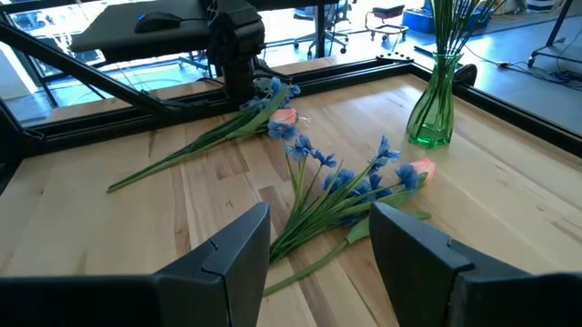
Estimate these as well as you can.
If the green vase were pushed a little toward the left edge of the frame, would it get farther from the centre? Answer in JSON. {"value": "no"}
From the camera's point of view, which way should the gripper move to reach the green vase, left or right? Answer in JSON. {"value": "right"}
